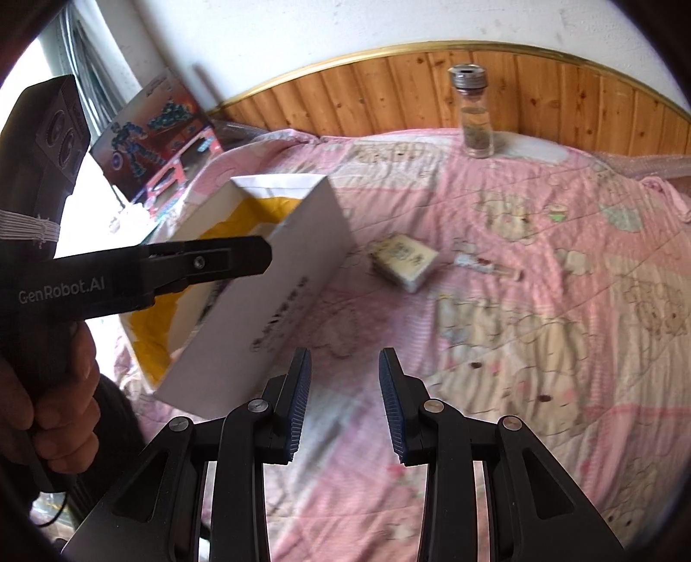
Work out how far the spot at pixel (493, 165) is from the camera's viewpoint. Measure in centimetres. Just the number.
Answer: 40.7
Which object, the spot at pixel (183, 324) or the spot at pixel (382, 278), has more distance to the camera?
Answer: spot at pixel (183, 324)
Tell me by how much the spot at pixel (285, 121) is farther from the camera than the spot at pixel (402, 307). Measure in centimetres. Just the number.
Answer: 39.6
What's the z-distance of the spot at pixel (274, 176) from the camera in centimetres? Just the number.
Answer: 35.1
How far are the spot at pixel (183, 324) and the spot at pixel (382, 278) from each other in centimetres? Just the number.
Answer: 35.0
